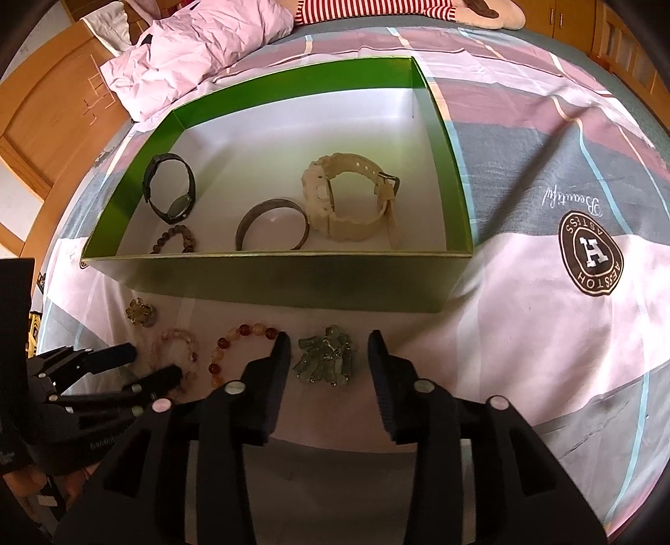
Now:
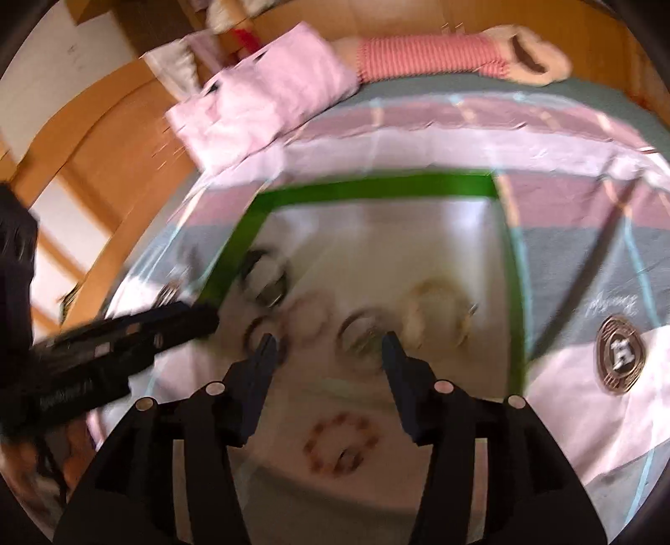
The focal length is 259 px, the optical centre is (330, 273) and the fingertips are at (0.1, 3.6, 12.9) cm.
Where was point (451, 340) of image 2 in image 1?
[373, 214]
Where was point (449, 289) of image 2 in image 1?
[364, 162]
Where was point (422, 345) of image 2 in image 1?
[332, 217]
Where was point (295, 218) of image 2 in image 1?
[209, 132]
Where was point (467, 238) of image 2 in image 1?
[390, 130]
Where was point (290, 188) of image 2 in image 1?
[202, 98]
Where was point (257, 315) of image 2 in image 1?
[167, 229]
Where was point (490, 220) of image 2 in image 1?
[416, 109]
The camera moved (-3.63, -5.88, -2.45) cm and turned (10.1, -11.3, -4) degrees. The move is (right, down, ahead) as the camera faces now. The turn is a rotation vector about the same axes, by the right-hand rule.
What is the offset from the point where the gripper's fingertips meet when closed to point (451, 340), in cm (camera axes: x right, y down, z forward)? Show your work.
Same point in image 1: (373, 214)
Lens distortion: too large to triangulate
Depth by eye ≈ 18.0 cm
Right of the camera ≈ 9.4 cm
Down from the camera ≈ 5.2 cm
Offset = (right, down, depth) − fingertips = (9.4, 5.2, 18.0) − (0.1, 3.6, 12.9) = (9.3, 1.6, 5.1) cm
Is that point where the fingertips would close? no
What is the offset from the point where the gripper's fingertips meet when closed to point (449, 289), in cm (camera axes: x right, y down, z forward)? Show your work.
Same point in image 1: (364, 162)
Lens distortion: too large to triangulate
Depth by eye ≈ 19.9 cm
Right of the camera ≈ 9.9 cm
Down from the camera ≈ 1.3 cm
Offset = (right, down, depth) − fingertips = (9.9, 1.3, 19.9) − (0.1, 3.6, 12.9) = (9.8, -2.3, 7.0) cm
Is that point where the fingertips would close? no
